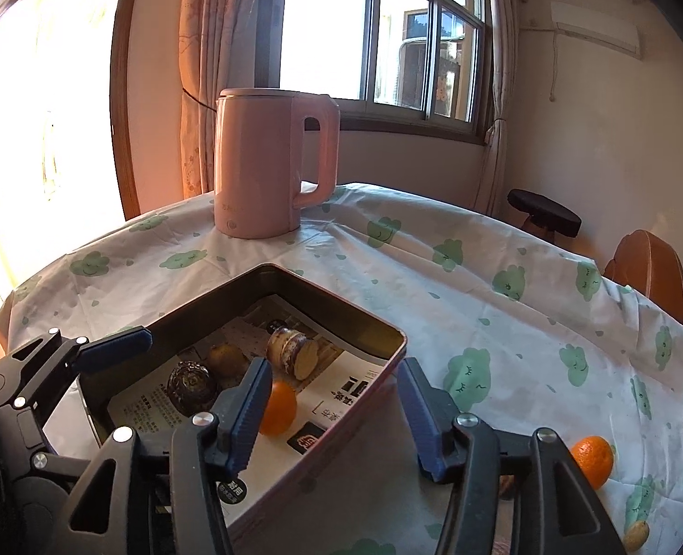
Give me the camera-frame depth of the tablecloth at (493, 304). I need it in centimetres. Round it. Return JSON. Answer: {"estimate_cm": 30}
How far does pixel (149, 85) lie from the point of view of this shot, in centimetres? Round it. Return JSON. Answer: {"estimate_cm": 63}
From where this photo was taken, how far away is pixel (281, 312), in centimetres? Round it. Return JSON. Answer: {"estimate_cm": 26}
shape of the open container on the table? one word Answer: rectangular
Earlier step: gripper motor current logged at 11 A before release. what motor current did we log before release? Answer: 11 A
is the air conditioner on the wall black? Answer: no, it's white
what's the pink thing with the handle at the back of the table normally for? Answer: holding or pouring liquids
